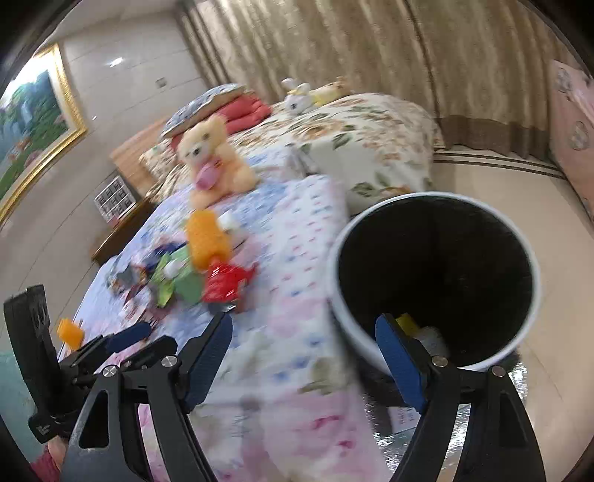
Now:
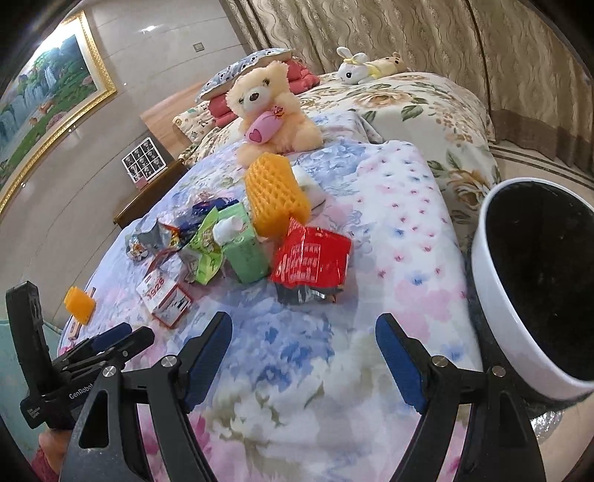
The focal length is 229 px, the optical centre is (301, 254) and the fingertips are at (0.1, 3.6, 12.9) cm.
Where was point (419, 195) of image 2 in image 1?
[315, 226]
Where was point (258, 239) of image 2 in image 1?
[200, 272]
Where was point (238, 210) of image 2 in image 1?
[183, 253]
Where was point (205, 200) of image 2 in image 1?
[163, 244]
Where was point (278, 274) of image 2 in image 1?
[204, 296]
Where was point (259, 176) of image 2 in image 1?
[191, 229]
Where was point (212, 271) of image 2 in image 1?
[168, 297]
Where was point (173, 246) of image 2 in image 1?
[142, 281]
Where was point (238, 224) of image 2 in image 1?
[180, 264]
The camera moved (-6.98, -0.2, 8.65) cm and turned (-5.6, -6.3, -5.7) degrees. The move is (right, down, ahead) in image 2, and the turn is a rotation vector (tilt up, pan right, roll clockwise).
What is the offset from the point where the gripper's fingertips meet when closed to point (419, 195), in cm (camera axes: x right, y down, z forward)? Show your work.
Same point in image 1: (315, 226)
Lens distortion: too large to triangulate
Estimated depth ~ 21.8 cm
Right of the camera ~ 12.7 cm
Down from the camera ~ -6.4 cm
From the fingertips = (right, down, depth) - fingertips = (12.7, -6.4, 21.8) - (0.1, 3.6, 12.9) = (12.6, -10.0, 8.9) cm
If I closed now, would that point be between the fingertips? no
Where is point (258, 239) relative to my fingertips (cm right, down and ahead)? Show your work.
Same point in image 1: (200, 272)
Lens distortion: too large to triangulate
Estimated depth ~ 20.2 cm
Right of the camera = (x - centre x) * depth / focal length = (258 - 301) * 20.2 / 229 = -3.8 cm
Down from the camera = (y - centre y) * depth / focal length = (239 - 254) * 20.2 / 229 = -1.3 cm
From the fingertips = (right, down, depth) - fingertips = (-3.8, -1.3, 20.2) - (0.1, 3.6, 12.9) = (-3.9, -4.9, 7.3) cm
If I closed now, would that point be between the fingertips? no
